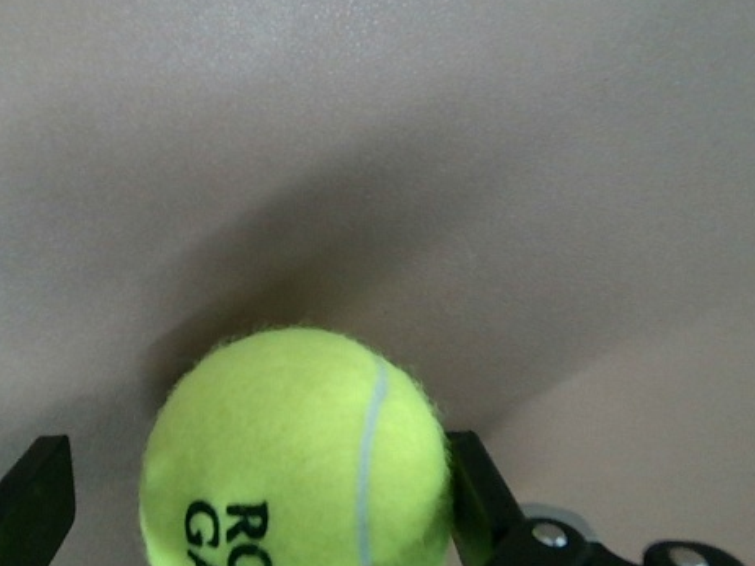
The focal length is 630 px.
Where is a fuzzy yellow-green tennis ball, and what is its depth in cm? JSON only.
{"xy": [294, 475], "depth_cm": 11.6}
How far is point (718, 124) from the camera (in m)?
0.16
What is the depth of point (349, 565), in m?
0.12
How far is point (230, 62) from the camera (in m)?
0.15
